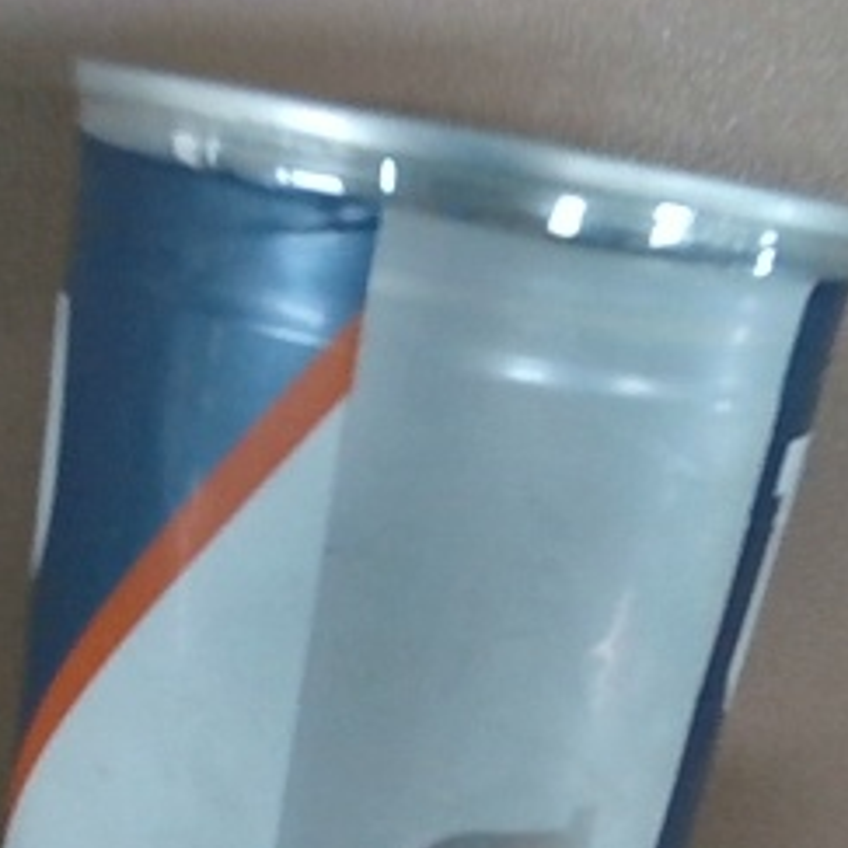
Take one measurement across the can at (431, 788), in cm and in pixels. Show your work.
Actual size ≈ 6.3 cm
Edge pixels: (22, 746), (689, 815)
Size in pixels = √((689 − 22)² + (815 − 746)²) = 671 px
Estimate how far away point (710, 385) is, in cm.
10.7
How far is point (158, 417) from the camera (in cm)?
11.0
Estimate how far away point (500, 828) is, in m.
0.116
